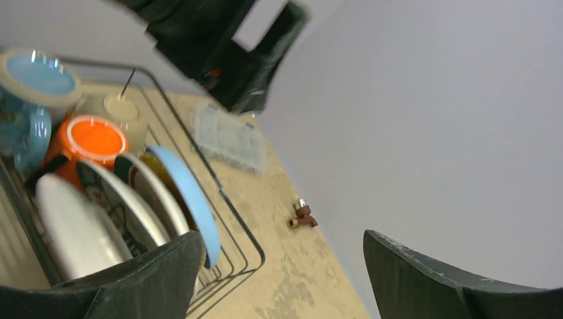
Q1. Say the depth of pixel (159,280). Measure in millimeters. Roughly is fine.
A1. It's 90 mm away.

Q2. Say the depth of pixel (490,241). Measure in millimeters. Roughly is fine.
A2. It's 624 mm away.

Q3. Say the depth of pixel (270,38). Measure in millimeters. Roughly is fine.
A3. It's 223 mm away.

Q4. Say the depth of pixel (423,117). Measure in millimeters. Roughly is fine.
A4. It's 685 mm away.

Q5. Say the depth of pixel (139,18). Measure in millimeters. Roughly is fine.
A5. It's 189 mm away.

